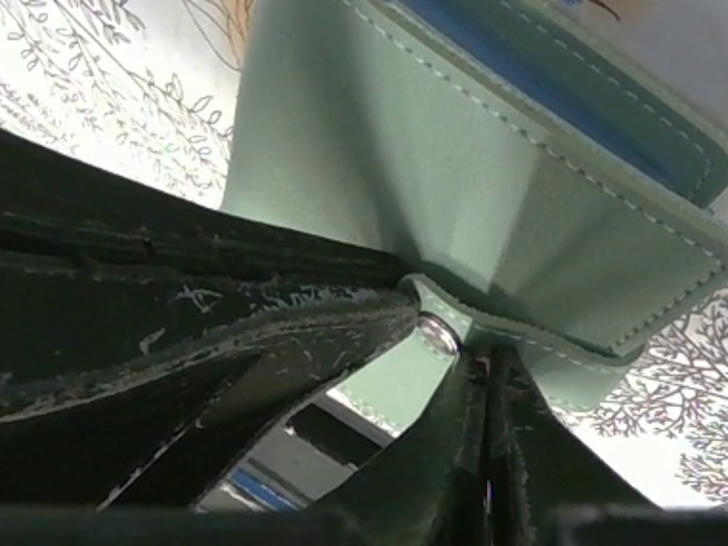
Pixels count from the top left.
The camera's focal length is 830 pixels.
- Would the point at (121, 529) be farther from the viewpoint than the point at (256, 335)? Return JSON.
- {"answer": false}
- Distance of the point at (568, 270) from the lens, in cm? Return JSON.
- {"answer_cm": 12.0}
- What's the depth of the point at (727, 474) in this frame, in cm? Return JSON.
- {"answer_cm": 15.5}
- Estimate the distance between the camera and the point at (476, 12). (in cm) Return JSON.
- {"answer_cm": 11.4}
- From this vantage point, how far off is the point at (73, 180), in cm? Return JSON.
- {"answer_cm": 10.3}
- From this vantage point, how far off is the point at (612, 56), in cm? Return JSON.
- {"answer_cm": 10.8}
